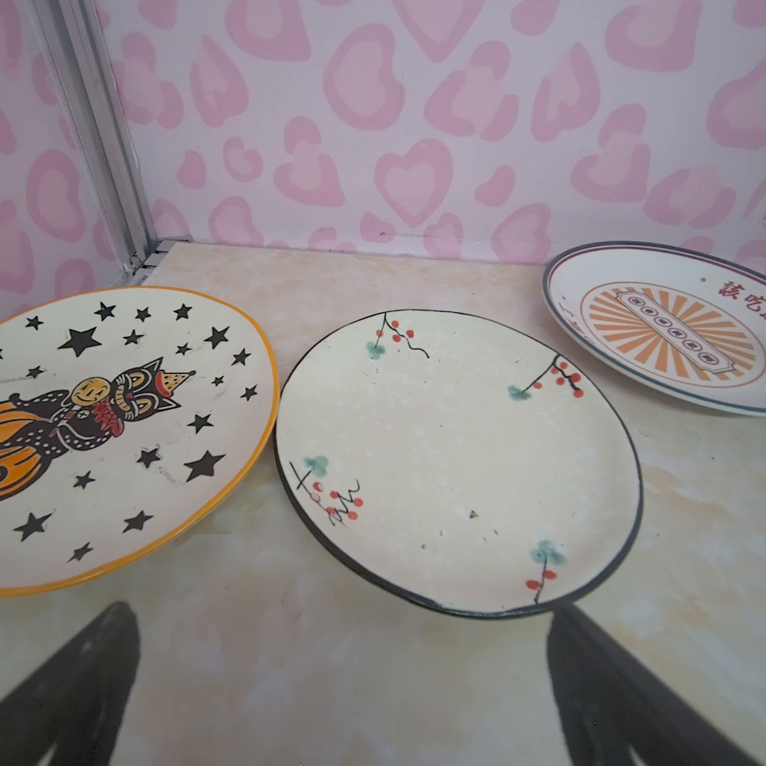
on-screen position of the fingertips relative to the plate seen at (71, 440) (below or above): below
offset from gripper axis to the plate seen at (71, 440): 15 cm left; 5 cm down
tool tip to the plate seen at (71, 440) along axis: 15 cm
